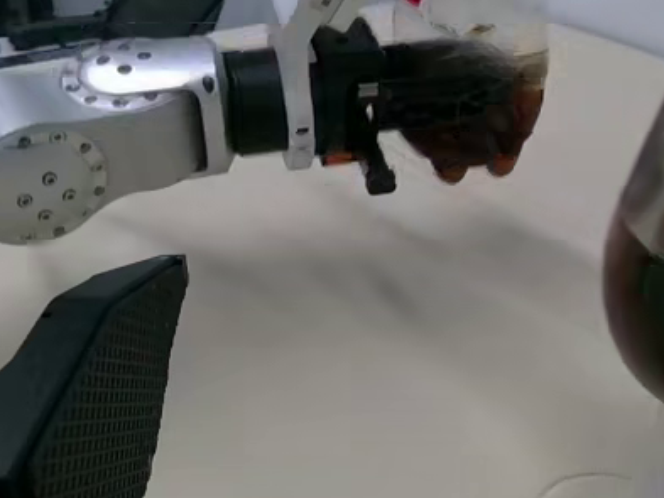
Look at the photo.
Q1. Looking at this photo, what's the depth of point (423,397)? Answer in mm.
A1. 299 mm

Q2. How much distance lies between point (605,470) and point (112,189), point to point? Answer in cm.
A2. 22.8 cm

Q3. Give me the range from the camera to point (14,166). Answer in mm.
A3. 238 mm

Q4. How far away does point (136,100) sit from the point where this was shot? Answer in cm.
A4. 25.6 cm

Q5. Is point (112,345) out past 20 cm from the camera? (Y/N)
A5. N

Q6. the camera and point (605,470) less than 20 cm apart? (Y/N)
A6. N

